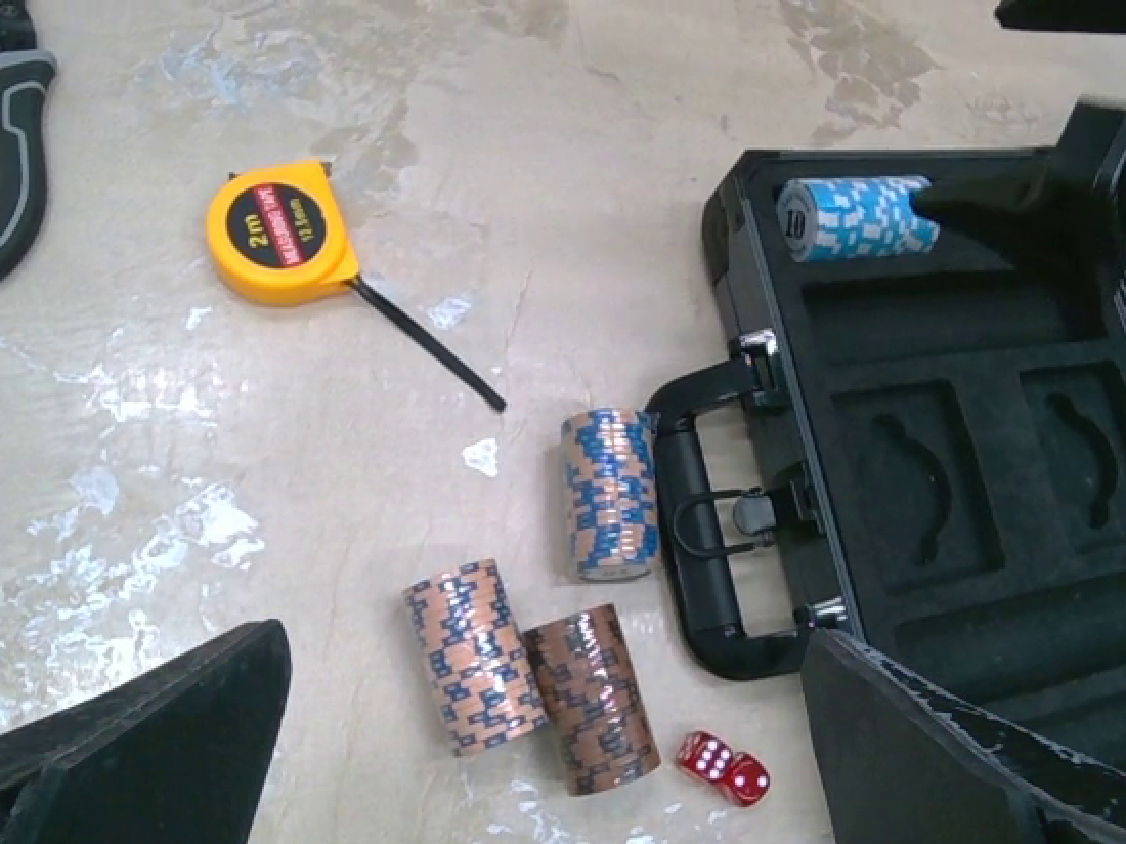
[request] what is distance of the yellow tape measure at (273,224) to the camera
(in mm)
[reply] Approximately 370 millimeters
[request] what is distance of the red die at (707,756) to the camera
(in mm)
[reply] Approximately 374 millimeters
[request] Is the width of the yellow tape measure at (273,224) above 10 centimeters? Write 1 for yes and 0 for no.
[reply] 0
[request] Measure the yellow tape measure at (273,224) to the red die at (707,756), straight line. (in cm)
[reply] Approximately 28.9 centimeters
